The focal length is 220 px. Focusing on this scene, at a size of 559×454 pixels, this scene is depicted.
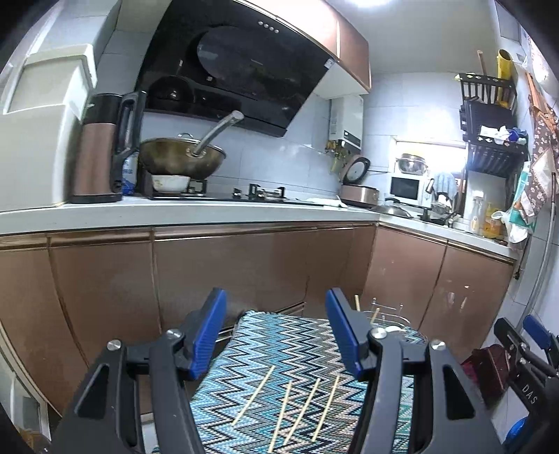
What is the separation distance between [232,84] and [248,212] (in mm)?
622

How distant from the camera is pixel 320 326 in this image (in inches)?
23.81

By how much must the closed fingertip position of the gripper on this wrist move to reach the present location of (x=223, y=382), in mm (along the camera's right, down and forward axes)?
(-113, 275, 234)

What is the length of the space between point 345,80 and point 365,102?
2.434ft

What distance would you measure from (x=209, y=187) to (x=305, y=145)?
0.765m

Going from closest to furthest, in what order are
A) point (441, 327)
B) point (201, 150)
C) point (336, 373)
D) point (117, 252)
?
point (117, 252), point (336, 373), point (201, 150), point (441, 327)

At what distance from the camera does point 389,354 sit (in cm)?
6.5

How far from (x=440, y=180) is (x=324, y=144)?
0.913 m

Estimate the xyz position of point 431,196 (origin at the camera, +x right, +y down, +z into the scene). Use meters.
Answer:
(1.078, -0.266, 1.192)

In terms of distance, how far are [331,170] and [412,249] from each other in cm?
93.5

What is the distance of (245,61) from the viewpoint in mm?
665

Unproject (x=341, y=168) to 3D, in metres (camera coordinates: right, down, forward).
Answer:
(0.543, -0.561, 1.692)

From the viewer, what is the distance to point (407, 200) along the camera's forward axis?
1452 mm

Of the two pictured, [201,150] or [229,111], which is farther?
[229,111]

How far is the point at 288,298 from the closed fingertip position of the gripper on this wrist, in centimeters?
67.5

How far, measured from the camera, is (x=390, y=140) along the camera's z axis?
154.3 centimetres

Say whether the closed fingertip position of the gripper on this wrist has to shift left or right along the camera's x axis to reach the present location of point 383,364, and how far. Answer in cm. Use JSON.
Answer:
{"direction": "right", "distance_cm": 3.9}

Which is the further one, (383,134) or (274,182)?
(383,134)

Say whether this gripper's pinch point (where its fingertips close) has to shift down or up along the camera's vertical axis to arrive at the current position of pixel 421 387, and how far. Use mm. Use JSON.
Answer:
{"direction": "down", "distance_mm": 27}

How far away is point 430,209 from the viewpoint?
1294mm

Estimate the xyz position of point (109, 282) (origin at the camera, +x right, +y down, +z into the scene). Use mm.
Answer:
(-363, 104, 355)

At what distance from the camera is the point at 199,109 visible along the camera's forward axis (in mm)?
830

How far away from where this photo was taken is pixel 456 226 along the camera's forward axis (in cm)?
116.7

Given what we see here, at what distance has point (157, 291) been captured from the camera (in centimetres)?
44.0

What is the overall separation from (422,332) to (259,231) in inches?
44.25

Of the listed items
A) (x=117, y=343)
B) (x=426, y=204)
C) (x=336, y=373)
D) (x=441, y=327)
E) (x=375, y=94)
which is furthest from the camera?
(x=375, y=94)

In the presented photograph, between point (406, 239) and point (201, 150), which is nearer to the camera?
point (201, 150)
